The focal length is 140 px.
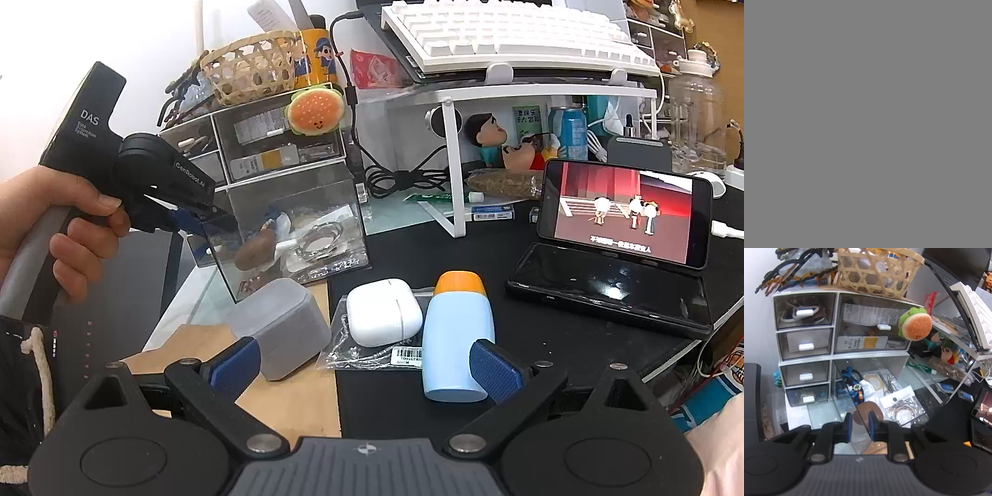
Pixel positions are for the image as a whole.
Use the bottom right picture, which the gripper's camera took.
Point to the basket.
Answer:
[875, 273]

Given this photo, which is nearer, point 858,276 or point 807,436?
point 807,436

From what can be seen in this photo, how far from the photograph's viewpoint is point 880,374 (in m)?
0.276

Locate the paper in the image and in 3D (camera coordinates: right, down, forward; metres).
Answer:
(866, 314), at (-0.001, -0.076, 0.178)

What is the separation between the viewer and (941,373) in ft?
1.268

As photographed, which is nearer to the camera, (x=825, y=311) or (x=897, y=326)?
(x=825, y=311)

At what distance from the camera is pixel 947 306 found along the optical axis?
1.406 ft

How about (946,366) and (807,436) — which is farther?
(946,366)

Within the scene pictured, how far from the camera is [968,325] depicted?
0.190 metres

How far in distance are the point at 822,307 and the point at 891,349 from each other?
5.24 inches

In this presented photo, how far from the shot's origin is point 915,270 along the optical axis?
133mm

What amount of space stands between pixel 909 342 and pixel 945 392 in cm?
17.5

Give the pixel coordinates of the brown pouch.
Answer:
(867,412)

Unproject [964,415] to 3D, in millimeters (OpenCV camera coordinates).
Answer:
(238, 100, 271)

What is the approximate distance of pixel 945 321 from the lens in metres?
0.258

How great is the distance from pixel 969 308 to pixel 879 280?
17.8 centimetres

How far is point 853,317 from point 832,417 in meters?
0.155

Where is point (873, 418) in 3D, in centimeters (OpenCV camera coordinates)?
(0.5, 4.0, 11.6)

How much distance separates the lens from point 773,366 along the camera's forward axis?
11.58 inches

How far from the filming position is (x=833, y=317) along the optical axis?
155 millimetres
